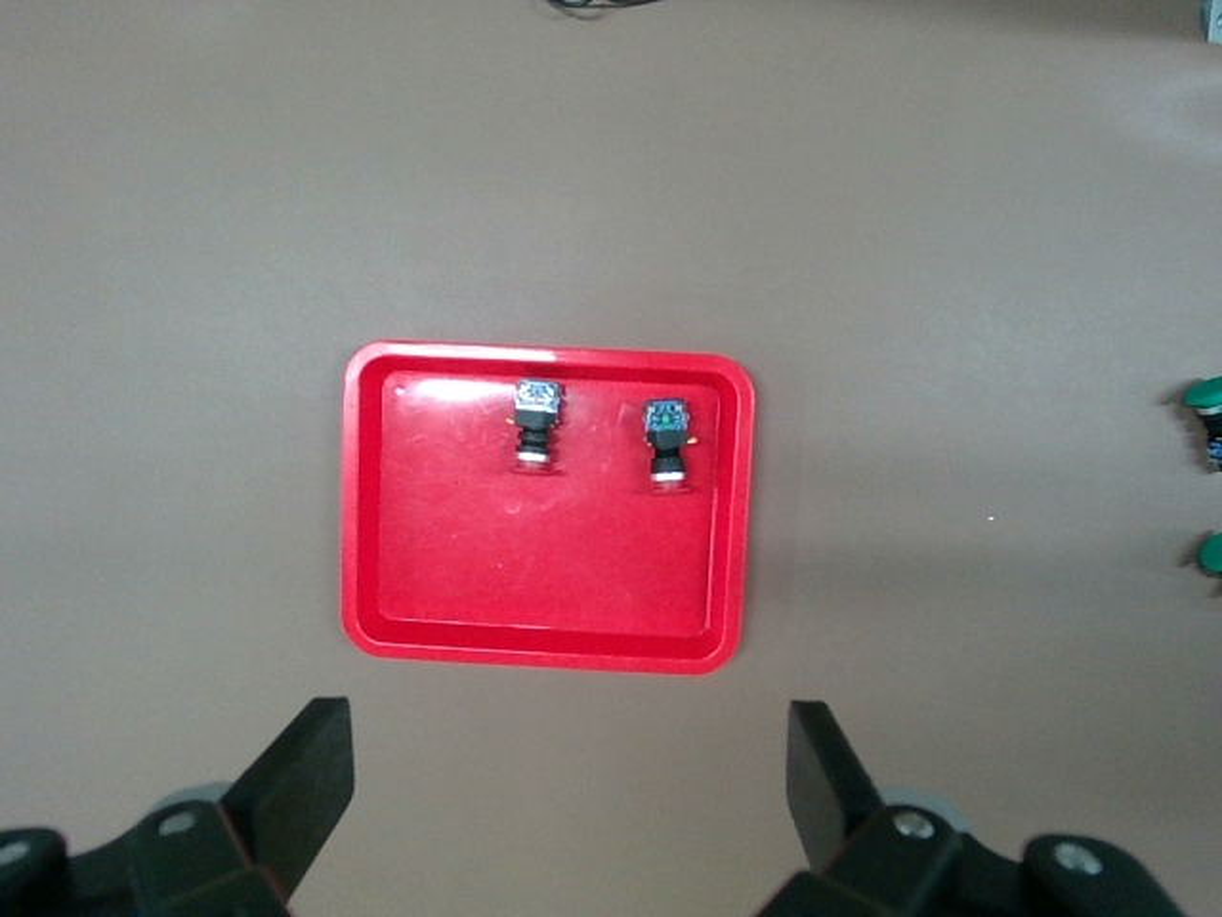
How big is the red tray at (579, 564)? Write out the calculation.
Physical size ≈ 33.3 cm
Edges: (341, 498), (748, 516)
Apparent size = √((748 − 341)² + (516 − 498)²) = 407 px
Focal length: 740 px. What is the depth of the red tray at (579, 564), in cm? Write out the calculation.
Distance from the camera = focal length × physical size ÷ apparent size = 740 × 33.3 ÷ 407 = 60.5 cm
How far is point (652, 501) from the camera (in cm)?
63.1
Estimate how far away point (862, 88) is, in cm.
59.6
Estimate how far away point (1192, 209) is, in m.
0.601
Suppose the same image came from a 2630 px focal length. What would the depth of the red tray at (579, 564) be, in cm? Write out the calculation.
Distance from the camera = focal length × physical size ÷ apparent size = 2630 × 33.3 ÷ 407 = 215.2 cm
